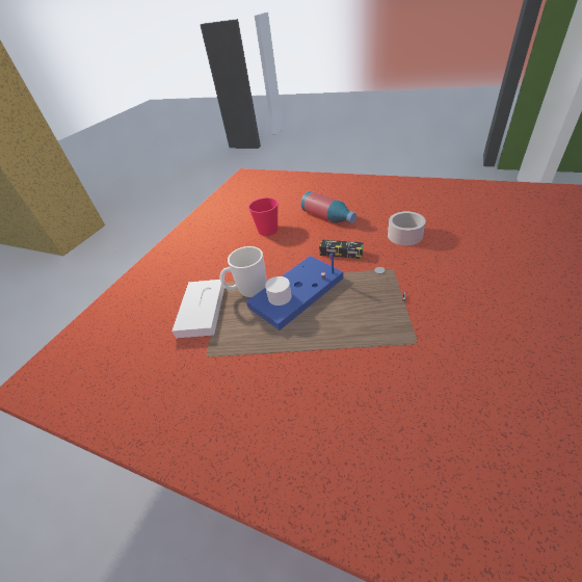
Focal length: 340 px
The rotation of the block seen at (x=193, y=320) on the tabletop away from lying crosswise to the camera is 90 deg.
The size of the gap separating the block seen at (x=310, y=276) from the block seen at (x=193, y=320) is 7 cm.
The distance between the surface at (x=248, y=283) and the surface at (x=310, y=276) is 15 cm.
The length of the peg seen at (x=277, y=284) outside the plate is 4 cm.
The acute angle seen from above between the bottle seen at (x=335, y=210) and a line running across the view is 45 deg.
